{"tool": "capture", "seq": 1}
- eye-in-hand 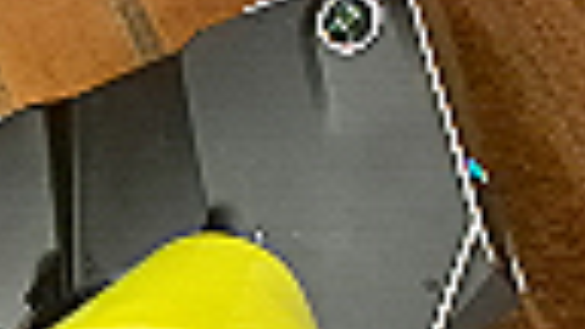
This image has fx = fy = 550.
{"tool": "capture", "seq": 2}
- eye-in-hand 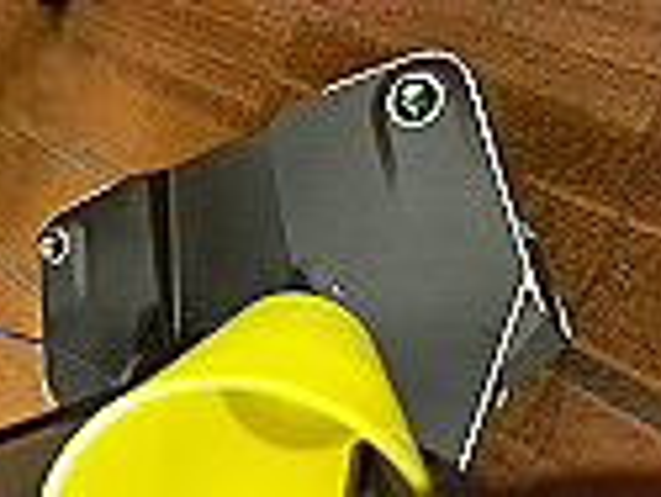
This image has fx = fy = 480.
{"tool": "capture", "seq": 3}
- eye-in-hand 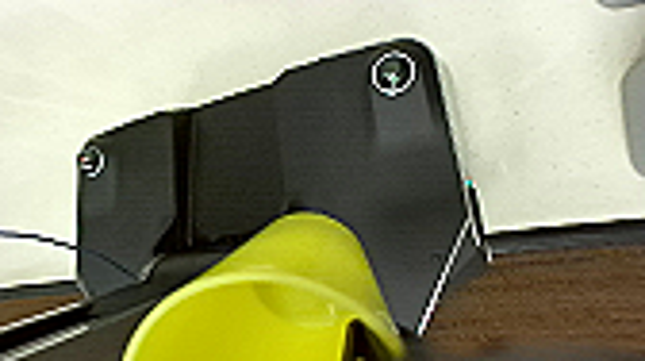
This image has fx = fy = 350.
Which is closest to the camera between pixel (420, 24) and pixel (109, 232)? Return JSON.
{"estimate": "pixel (109, 232)"}
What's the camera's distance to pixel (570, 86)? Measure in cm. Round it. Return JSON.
{"estimate_cm": 62}
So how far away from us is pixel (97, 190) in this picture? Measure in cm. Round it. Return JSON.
{"estimate_cm": 62}
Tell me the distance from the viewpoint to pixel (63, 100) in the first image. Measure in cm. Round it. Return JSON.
{"estimate_cm": 65}
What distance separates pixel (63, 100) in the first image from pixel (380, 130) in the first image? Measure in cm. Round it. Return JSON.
{"estimate_cm": 39}
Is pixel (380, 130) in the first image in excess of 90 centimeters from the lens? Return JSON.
{"estimate": false}
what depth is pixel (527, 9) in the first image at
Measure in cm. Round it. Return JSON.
{"estimate_cm": 70}
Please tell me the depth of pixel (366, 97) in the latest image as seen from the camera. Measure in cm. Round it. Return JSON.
{"estimate_cm": 45}
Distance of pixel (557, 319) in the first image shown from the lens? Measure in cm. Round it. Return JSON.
{"estimate_cm": 68}
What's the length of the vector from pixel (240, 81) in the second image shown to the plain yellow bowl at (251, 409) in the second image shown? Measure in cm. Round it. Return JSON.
{"estimate_cm": 83}
